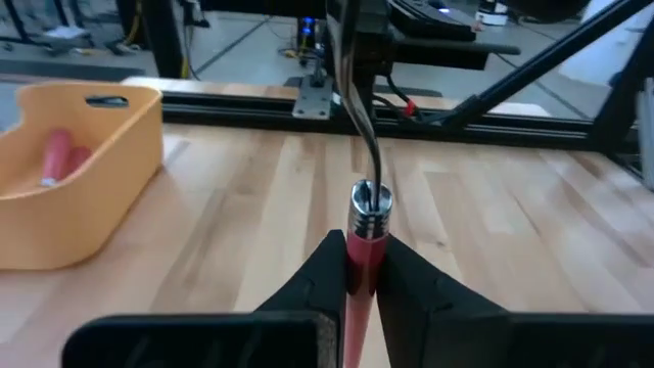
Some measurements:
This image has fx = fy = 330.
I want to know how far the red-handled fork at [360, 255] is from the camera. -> ~8.5 centimeters.
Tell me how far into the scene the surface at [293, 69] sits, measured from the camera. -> ~340.7 centimeters.
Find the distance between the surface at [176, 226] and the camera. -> ~29.7 centimeters.
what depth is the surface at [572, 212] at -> ~35.2 centimeters.
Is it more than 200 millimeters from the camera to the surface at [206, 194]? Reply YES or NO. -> YES.
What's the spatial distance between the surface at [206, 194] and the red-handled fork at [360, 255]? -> ~28.5 centimeters.
